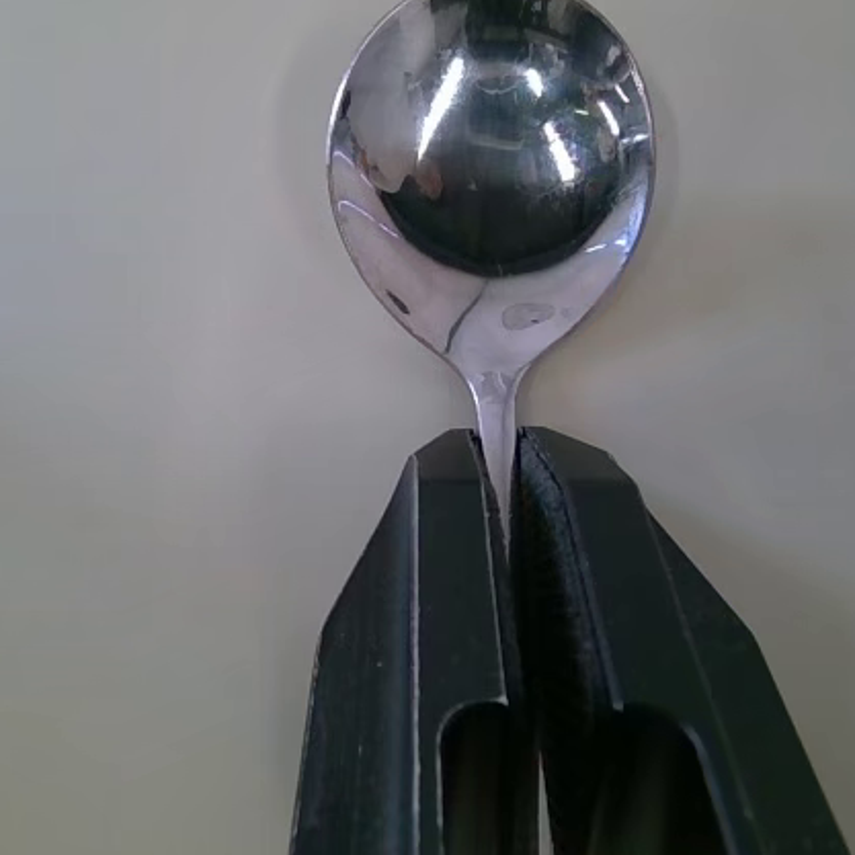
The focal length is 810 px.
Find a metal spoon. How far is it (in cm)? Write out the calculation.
Location: (491, 156)
Edge pixels: (327, 158), (605, 290)
Span in the image = √((605 − 327)² + (290 − 158)²) = 308 px
Real span ≈ 4.0 cm
Depth = focal length × real span ÷ span in the image = 810 × 4.0 ÷ 308 = 10.5 cm
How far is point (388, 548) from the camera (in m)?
0.071
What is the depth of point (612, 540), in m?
0.069
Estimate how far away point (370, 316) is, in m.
0.114
